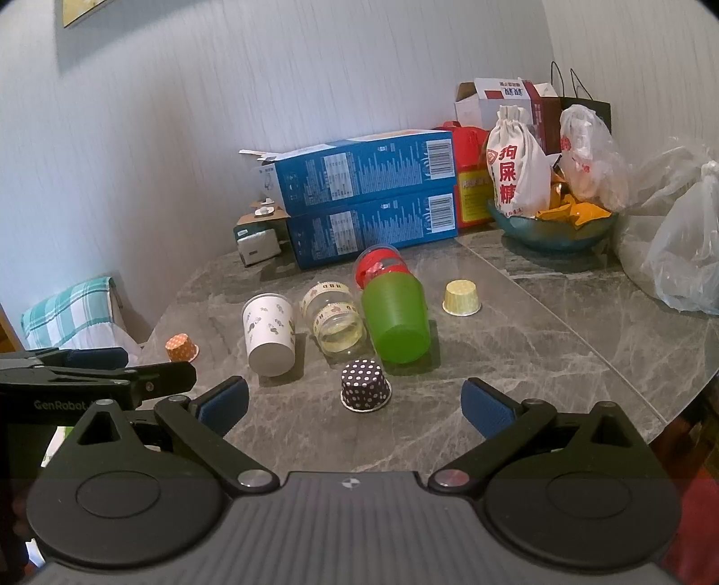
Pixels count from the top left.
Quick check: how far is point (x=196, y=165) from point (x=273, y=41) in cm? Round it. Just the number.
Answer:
35
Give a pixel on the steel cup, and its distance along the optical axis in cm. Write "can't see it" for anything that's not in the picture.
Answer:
can't see it
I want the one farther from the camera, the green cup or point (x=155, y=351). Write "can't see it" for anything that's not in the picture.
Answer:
point (x=155, y=351)
